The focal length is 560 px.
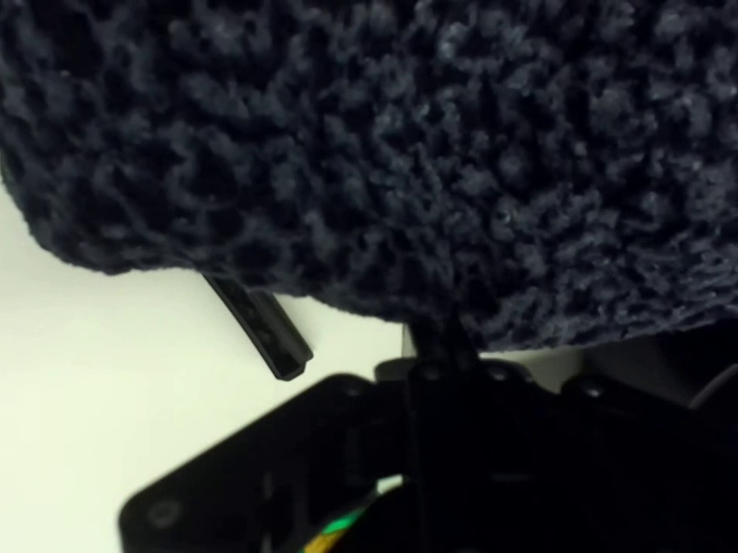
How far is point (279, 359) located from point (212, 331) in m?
0.04

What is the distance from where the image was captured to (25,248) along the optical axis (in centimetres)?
23.7

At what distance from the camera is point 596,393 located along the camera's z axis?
122 millimetres

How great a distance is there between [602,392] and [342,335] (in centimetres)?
15.8

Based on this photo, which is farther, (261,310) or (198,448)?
(198,448)

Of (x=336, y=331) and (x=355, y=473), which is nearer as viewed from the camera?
(x=355, y=473)

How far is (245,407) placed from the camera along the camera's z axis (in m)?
0.27

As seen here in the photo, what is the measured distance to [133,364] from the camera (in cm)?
25.9

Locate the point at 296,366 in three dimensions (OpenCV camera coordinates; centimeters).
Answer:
(-3.2, 4.0, 24.9)

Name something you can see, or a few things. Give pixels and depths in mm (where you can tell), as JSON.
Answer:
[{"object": "blanket", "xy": [368, 153]}, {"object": "black bar", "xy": [260, 326], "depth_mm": 246}]

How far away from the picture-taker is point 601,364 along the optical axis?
10.74 inches

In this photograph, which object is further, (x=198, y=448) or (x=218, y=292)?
(x=198, y=448)

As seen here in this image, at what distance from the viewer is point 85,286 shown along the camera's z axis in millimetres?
246

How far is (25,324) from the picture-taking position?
247 mm

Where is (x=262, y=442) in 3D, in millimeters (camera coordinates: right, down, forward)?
(-19, 30, 101)

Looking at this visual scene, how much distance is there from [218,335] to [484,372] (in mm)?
162

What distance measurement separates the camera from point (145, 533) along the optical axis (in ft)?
0.26

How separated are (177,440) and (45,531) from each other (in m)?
0.09
